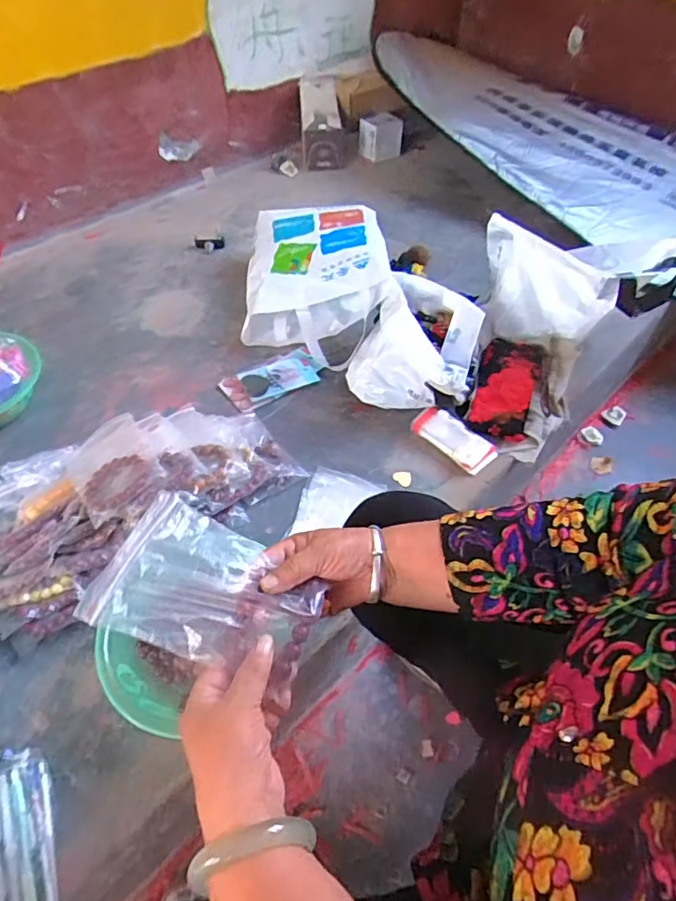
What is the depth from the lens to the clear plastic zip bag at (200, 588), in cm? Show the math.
Edge pixels: (116, 553), (310, 635)
True size across the line of sight ~ 16.8 cm
Apparent size = sqrt((310 - 116)**2 + (635 - 553)**2) = 211 px
Focal length ~ 540 px
Distance = focal length * true size / apparent size = 540 * 16.8 / 211 = 43.0 cm
